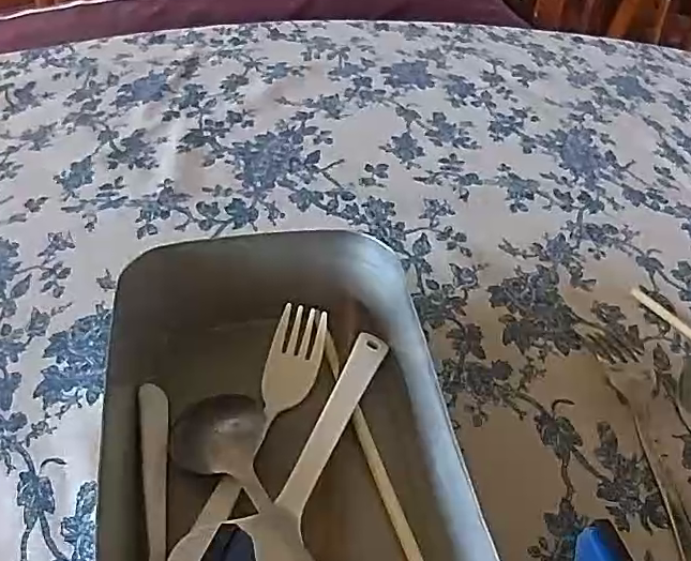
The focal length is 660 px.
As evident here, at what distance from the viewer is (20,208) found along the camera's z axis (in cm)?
40.7

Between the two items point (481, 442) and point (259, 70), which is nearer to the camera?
point (481, 442)

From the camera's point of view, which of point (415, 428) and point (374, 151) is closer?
point (415, 428)

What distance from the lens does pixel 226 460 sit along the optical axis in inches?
9.99

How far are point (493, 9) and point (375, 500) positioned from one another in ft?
3.442

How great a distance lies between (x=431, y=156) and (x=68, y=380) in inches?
11.38

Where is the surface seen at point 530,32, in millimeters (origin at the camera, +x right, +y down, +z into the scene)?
(205, -292, 703)

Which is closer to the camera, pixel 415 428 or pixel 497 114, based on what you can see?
pixel 415 428

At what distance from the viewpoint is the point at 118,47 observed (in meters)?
0.620

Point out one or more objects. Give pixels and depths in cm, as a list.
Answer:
- white fork [289,360]: 30.0 cm
- metal tray [129,328]: 27.0 cm
- metal spoon [215,434]: 27.2 cm
- pale chopstick [404,530]: 24.1 cm

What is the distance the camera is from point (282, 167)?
445 mm

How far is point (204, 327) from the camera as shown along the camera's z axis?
12.29 inches

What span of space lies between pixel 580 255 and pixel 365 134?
18.5 centimetres

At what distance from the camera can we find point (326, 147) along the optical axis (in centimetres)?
46.9

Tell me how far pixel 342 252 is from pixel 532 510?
14.2 cm

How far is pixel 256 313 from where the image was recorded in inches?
12.49

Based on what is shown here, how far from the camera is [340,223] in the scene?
1.302ft

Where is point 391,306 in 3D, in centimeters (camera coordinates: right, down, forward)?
(2.1, 1.2, 30.0)
